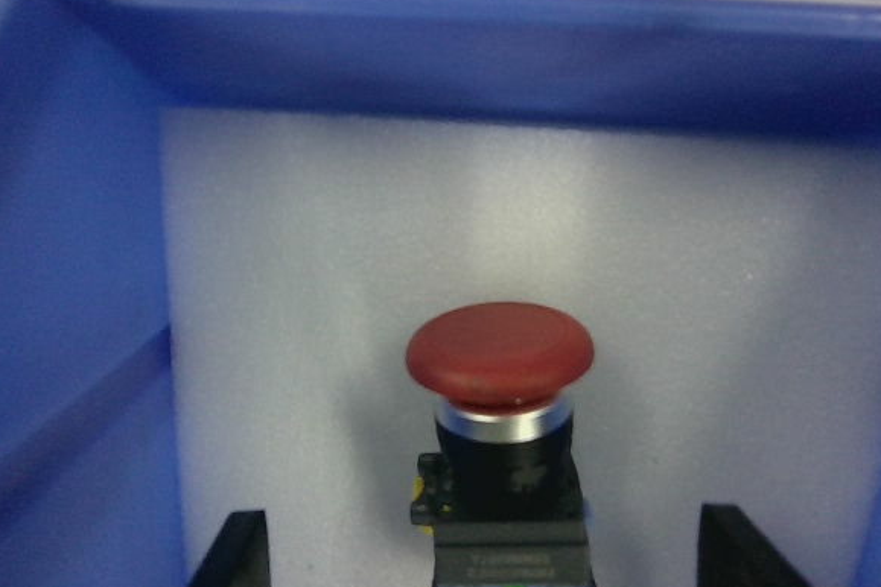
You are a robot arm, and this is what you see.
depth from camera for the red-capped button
14.2 cm
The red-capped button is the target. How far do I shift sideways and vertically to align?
Right by 0.3 cm / up by 4.1 cm
